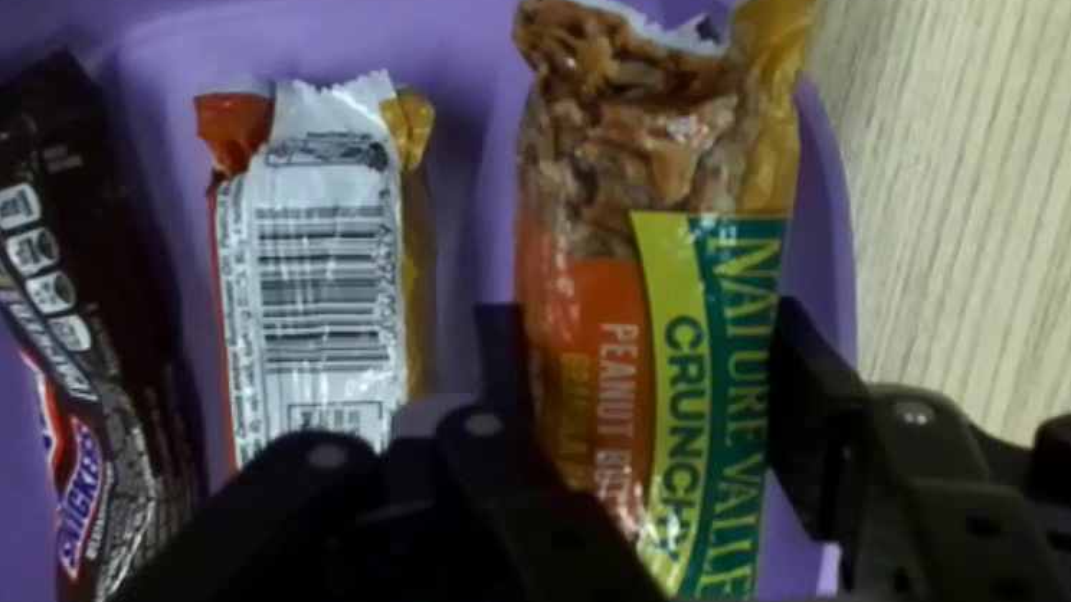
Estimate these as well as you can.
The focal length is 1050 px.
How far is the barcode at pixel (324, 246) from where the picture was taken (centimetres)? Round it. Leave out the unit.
19
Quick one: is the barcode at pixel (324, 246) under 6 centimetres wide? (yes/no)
yes
